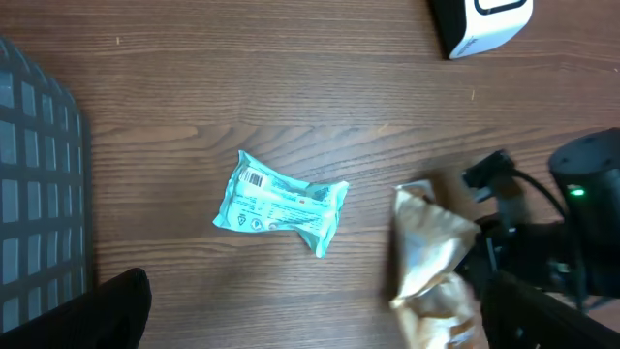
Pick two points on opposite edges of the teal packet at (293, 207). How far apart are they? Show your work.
Real span ≈ 12.7 cm
Edges: (226, 187), (339, 221)
Span in the image = sqrt((339 - 226)^2 + (221 - 187)^2) = 118 px
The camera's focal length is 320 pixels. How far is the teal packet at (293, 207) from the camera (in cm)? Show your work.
Distance from the camera = focal length * real span / span in the image = 320 * 12.7 / 118 = 34.4 cm
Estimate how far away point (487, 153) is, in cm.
40.6
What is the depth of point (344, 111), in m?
0.380
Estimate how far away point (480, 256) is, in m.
0.283
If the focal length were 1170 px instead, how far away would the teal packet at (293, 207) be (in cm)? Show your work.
Distance from the camera = focal length * real span / span in the image = 1170 * 12.7 / 118 = 125.9 cm
